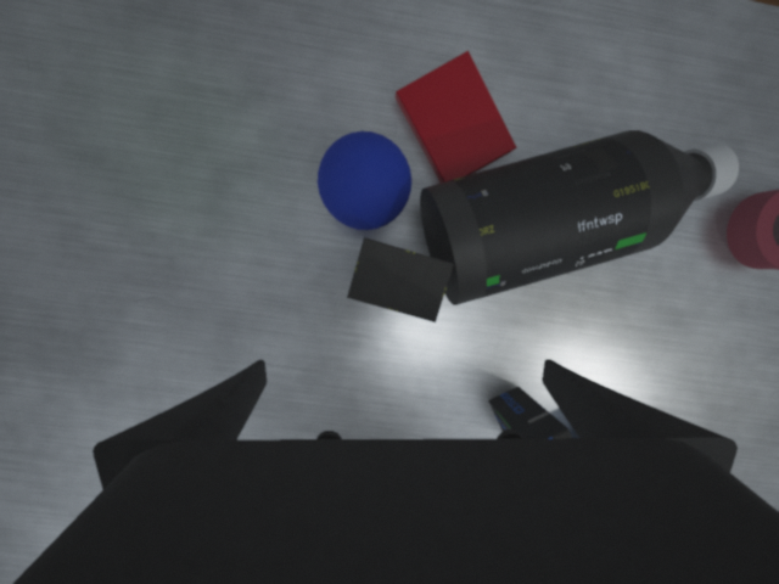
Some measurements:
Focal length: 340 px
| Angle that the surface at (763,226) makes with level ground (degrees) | 1 |
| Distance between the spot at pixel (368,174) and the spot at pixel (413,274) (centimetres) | 6.2 |
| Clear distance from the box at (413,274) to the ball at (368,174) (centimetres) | 0.8 |
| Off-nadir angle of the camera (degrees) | 6 |
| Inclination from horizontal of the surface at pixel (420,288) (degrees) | 0 |
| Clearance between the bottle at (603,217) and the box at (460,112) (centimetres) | 0.9 |
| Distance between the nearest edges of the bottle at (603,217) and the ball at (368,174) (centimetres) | 0.6 |
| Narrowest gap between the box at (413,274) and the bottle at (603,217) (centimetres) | 0.5 |
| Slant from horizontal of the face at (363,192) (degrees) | 23 |
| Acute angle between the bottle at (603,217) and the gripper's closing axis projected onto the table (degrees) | 16 |
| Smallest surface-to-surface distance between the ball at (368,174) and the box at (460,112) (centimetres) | 2.2 |
